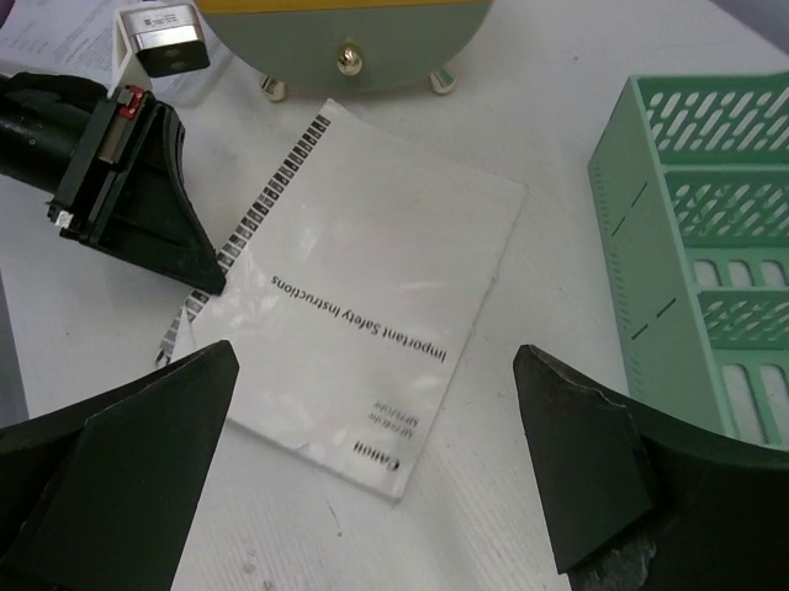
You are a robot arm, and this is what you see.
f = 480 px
[request] 0.09 meters wide hole, the booklet pass or not
Return a boolean.
[reply] false
